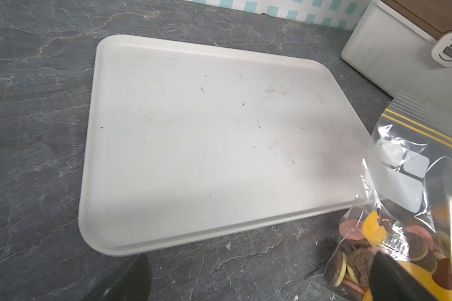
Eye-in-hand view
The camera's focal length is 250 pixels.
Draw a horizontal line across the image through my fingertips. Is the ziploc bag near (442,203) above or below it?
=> In the image, the ziploc bag near (442,203) is above the fingertips.
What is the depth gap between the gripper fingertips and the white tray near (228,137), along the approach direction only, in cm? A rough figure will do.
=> About 21 cm along the axis.
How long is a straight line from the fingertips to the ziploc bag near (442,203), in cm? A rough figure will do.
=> approx 22 cm
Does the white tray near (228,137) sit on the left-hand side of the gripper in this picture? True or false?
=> true
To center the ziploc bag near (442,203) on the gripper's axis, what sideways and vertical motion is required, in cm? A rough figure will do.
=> Shift 17 cm right and 8 cm down.
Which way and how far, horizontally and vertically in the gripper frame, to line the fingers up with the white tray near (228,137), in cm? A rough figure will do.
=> It's 4 cm left and 6 cm down.
